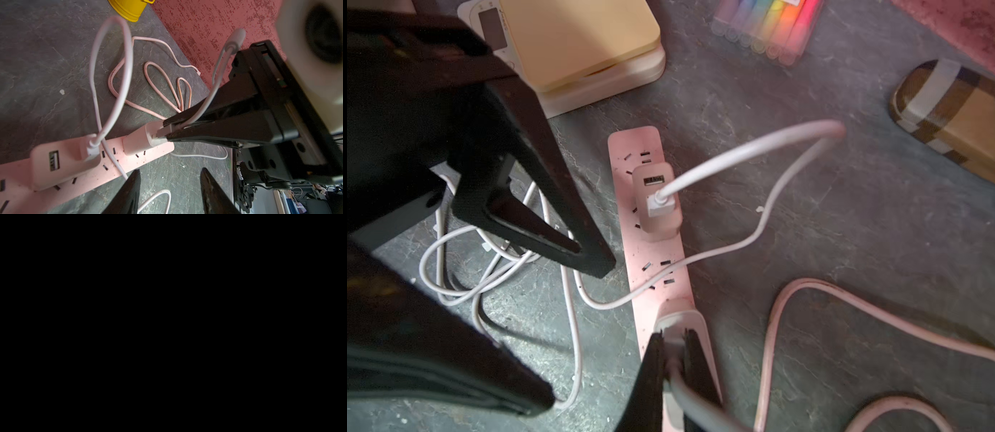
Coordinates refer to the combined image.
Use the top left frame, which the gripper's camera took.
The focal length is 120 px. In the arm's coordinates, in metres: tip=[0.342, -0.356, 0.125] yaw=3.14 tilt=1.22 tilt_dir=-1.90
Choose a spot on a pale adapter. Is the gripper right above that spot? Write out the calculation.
Pale adapter: at (138, 143)
Where the gripper would land: (115, 184)
Gap right in the image ≈ -0.007 m (as if seen from straight overhead; perspective puts the point's pixel right of the landing spot)
Gap up in the image ≈ 0.034 m
Image right, in the arm's axes = (cos(yaw), sin(yaw)) = (cos(3.14), sin(3.14)) = (-1.000, 0.002)
Image up, in the arm's axes = (-sin(yaw), cos(yaw)) = (-0.002, -1.000)
Move = gap right × image right + gap up × image up = -0.007 × (-1.000, 0.002) + 0.034 × (-0.002, -1.000) = (0.007, -0.034) m
Target = tip + move = (0.342, -0.356) + (0.007, -0.034) = (0.349, -0.390) m
Length of the move = √(0.007² + (-0.034)²) = 0.035 m
Lined up (within 0.02 m)? 0.035 ≥ 0.02, so no
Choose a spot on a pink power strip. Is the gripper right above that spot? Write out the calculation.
Pink power strip: at (154, 158)
Where the gripper would land: (115, 184)
Gap right in the image ≈ 0.042 m
Gap up in the image ≈ 0.034 m
Image right, in the arm's axes = (cos(yaw), sin(yaw)) = (cos(3.14), sin(3.14)) = (-1.000, 0.002)
Image up, in the arm's axes = (-sin(yaw), cos(yaw)) = (-0.002, -1.000)
Move = gap right × image right + gap up × image up = 0.042 × (-1.000, 0.002) + 0.034 × (-0.002, -1.000) = (-0.042, -0.034) m
Target = tip + move = (0.342, -0.356) + (-0.042, -0.034) = (0.300, -0.390) m
Length of the move = √((-0.042)² + (-0.034)²) = 0.054 m
Lined up (within 0.02 m)? 0.054 ≥ 0.02, so no
